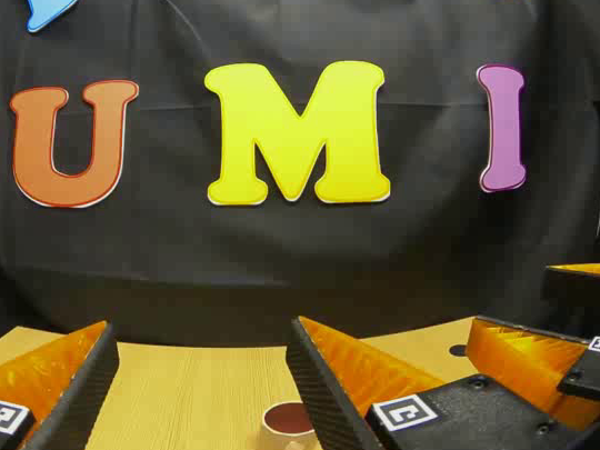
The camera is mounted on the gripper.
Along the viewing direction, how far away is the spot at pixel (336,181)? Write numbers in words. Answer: Sixty-four centimetres
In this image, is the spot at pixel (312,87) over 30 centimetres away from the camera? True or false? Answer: True
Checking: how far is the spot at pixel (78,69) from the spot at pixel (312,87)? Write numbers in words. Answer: Forty-seven centimetres
